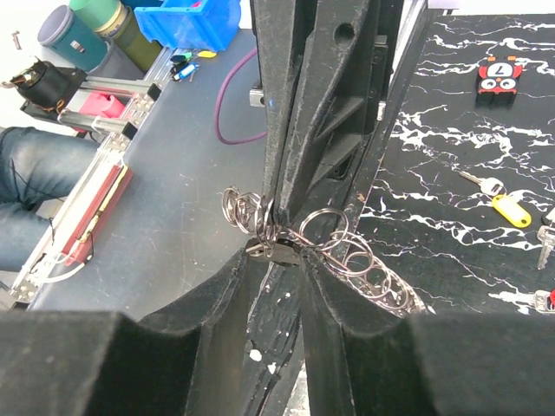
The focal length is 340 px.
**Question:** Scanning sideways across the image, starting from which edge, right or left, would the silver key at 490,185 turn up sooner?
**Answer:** right

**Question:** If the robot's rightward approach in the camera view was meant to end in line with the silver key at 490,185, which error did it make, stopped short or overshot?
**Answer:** stopped short

